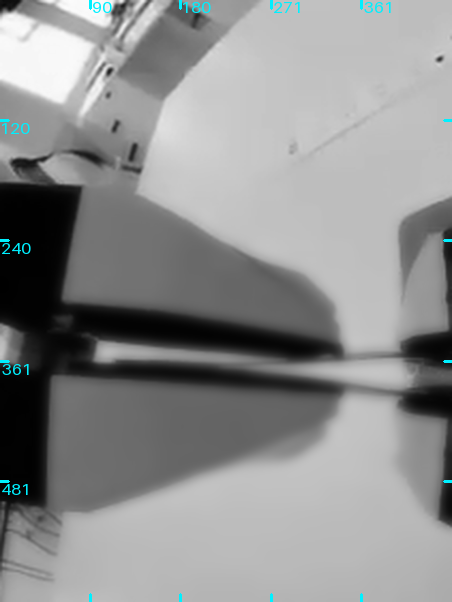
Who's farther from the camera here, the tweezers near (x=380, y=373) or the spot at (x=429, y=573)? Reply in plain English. The farther one is the tweezers near (x=380, y=373).
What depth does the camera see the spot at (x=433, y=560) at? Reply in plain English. It's about 7.9 inches away.
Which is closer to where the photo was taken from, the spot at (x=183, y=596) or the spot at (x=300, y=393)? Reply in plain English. The spot at (x=300, y=393) sits closer.
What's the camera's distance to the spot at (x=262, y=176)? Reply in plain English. Roughly 20.6 inches.
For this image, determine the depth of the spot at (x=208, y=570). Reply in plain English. The camera is 13.3 inches from the spot at (x=208, y=570).
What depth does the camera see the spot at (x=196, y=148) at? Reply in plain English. Around 29.4 inches.
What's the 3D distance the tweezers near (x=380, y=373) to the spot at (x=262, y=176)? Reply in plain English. approx 12.2 inches
